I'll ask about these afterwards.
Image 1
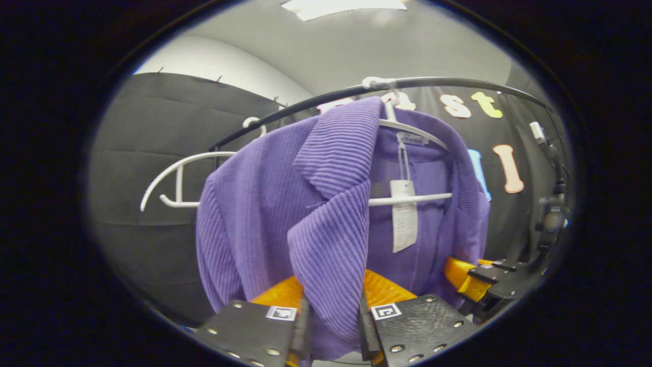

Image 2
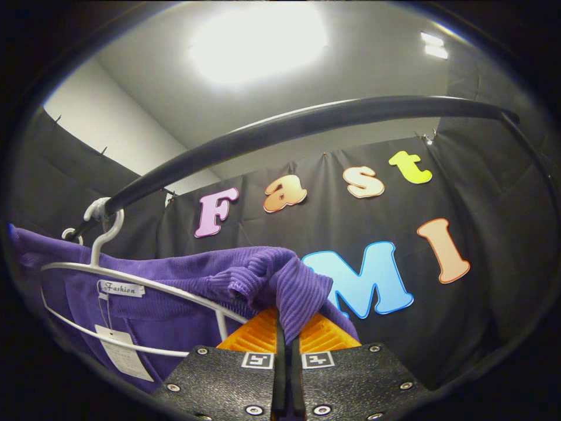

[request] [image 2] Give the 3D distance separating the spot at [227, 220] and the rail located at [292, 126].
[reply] 946mm
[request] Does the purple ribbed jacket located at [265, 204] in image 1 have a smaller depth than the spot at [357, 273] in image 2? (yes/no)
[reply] Yes
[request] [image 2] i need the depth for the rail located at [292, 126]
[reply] 90mm
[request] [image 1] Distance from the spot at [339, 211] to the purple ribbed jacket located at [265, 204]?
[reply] 69mm
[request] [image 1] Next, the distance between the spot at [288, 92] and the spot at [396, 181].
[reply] 2439mm
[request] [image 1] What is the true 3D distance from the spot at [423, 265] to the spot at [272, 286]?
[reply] 205mm
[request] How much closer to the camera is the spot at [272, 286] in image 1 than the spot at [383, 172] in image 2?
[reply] 713mm
